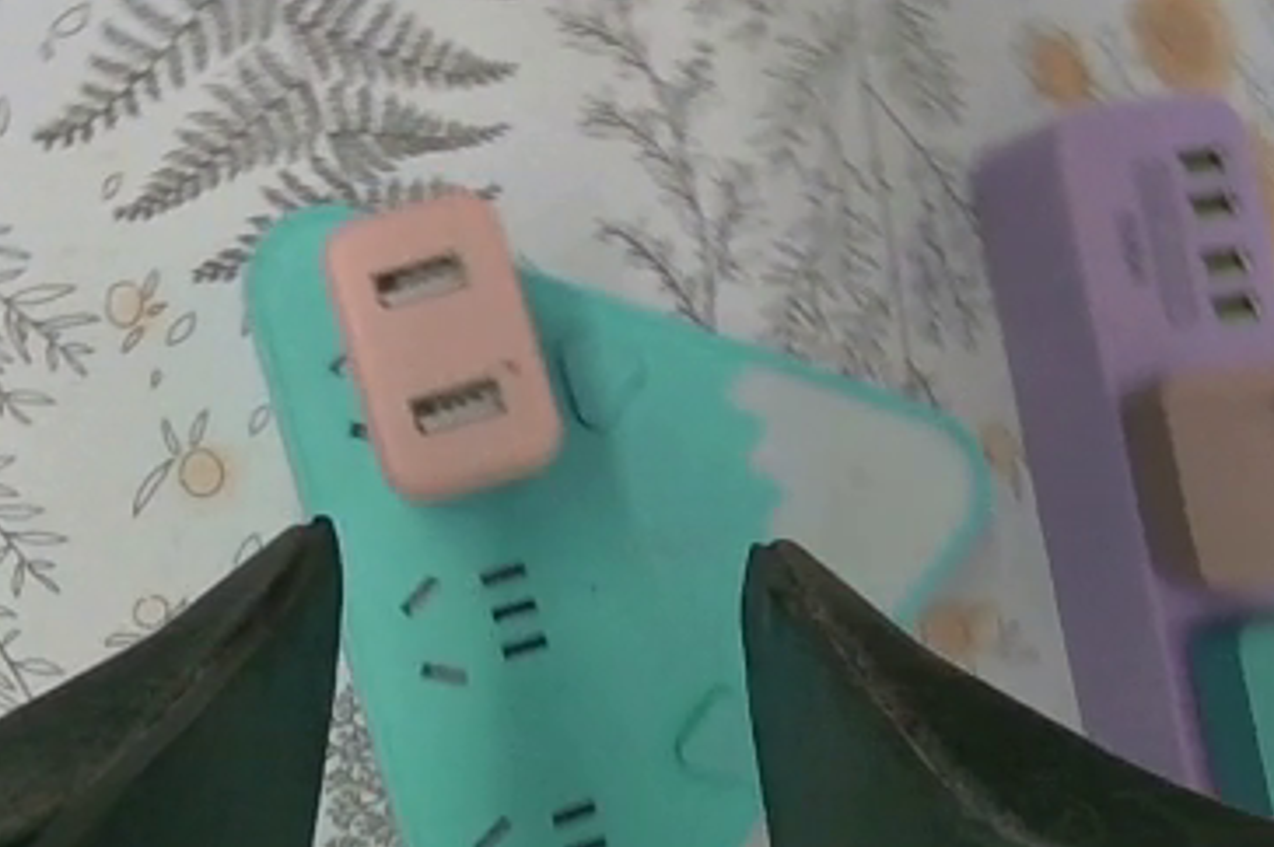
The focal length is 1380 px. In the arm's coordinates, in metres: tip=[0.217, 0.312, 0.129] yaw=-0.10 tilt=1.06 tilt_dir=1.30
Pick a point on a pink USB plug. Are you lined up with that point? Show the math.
Pink USB plug: pixel (435, 327)
Going straight down, the gripper lands at: (400, 584)
Gap right in the picture: about -0.004 m
Gap up in the picture: about 0.034 m
Picture right, in the arm's axes = (cos(yaw), sin(yaw)) = (cos(-0.10), sin(-0.10)) = (0.995, -0.100)
Picture up, in the arm's axes = (-sin(yaw), cos(yaw)) = (0.100, 0.995)
Move = gap right * picture right + gap up * picture up = -0.004 * (0.995, -0.100) + 0.034 * (0.100, 0.995) = (-0.001, 0.034) m
New position = tip + move = (0.217, 0.312) + (-0.001, 0.034) = (0.216, 0.346) m
Length of the move = sqrt((-0.001)^2 + 0.034^2) = 0.034 m
Lined up (within 0.02 m)? 0.034 >= 0.02, so no
